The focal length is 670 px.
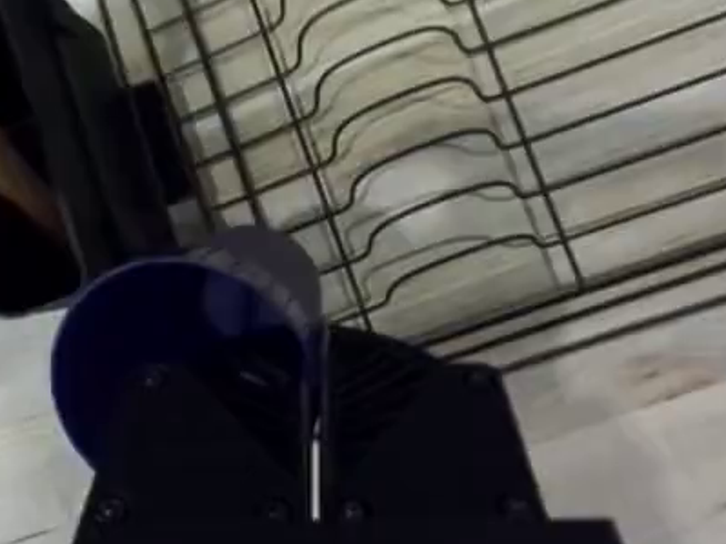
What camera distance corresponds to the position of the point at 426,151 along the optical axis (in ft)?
1.233

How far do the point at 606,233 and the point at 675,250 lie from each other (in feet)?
0.117

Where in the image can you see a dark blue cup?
(179,350)

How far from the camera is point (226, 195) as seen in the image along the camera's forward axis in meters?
0.381

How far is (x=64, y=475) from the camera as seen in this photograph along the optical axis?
0.382 m

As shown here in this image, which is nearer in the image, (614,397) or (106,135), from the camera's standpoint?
(106,135)

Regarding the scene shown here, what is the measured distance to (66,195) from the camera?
0.258 m

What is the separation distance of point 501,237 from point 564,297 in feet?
0.152

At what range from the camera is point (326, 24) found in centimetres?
38.2

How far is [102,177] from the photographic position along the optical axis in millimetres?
288

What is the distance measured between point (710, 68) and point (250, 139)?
0.822ft

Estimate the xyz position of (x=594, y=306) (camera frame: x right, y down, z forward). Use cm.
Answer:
(12.2, 1.9, 36.7)

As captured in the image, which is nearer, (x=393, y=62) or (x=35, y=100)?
(x=35, y=100)

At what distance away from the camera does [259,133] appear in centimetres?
38.2

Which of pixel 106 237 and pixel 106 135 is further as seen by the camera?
pixel 106 135

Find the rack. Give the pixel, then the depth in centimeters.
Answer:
[481, 157], 37.4 centimeters

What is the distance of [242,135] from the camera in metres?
0.383

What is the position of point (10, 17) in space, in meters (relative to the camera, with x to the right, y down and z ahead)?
(-0.144, -0.104, 0.260)

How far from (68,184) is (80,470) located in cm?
20.0
